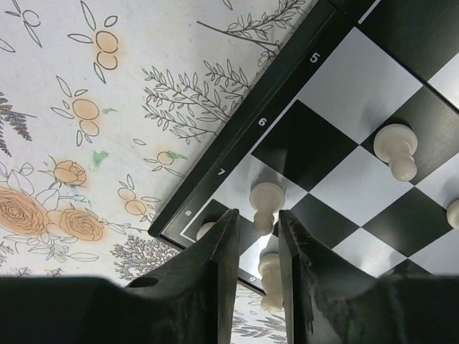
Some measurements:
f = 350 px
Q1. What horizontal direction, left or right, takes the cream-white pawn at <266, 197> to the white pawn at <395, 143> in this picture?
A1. right

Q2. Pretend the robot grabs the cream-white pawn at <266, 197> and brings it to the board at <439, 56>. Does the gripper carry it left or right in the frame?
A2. right

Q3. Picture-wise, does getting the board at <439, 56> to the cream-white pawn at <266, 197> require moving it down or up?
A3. down

